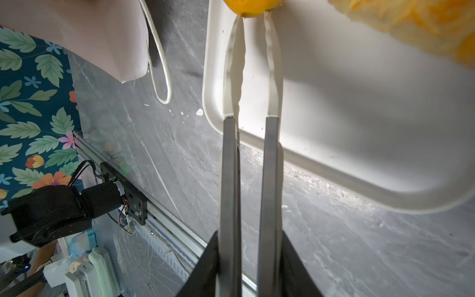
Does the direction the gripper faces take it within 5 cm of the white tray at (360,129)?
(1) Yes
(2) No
2
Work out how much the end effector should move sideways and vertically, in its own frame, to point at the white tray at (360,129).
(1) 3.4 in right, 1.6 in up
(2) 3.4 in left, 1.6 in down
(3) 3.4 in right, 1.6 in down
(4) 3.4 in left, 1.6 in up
1
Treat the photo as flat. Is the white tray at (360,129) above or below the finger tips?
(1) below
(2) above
2
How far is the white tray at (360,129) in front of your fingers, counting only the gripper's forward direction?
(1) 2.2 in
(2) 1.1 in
1
